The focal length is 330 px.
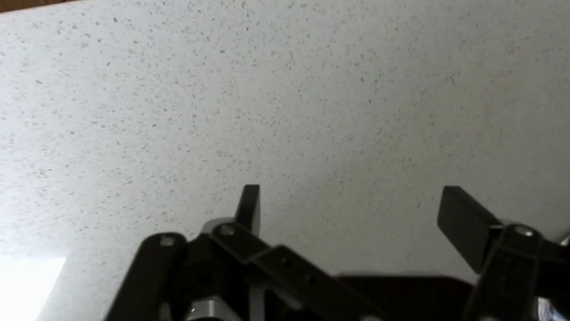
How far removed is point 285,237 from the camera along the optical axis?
1.443 ft

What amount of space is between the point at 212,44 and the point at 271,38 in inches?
2.17

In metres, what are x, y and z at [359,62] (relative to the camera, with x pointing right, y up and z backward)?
(0.077, 0.101, -0.344)

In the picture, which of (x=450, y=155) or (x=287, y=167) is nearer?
(x=287, y=167)

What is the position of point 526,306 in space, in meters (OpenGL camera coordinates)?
(0.053, -0.032, -0.074)

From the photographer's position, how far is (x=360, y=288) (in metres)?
0.087

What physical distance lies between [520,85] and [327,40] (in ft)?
0.820

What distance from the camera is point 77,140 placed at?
32.6cm

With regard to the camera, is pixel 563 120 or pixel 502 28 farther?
pixel 563 120

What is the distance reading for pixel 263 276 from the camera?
88 millimetres

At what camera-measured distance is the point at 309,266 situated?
0.090 m

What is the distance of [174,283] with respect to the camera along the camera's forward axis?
92 mm

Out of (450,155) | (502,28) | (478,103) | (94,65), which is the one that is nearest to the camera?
(94,65)

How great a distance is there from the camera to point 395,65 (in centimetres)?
35.4

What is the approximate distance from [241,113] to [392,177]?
0.695 ft

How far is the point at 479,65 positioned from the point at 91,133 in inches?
16.39

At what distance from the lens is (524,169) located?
46.4 cm

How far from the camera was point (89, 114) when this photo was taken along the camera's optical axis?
316 millimetres

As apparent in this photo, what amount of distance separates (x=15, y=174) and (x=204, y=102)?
0.197m

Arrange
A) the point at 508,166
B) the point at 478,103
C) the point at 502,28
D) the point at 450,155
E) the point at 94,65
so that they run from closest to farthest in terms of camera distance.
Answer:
1. the point at 94,65
2. the point at 502,28
3. the point at 478,103
4. the point at 450,155
5. the point at 508,166

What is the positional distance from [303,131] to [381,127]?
9.3 cm

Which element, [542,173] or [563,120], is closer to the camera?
[563,120]

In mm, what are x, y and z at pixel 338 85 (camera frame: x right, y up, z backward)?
(56, 79, -352)
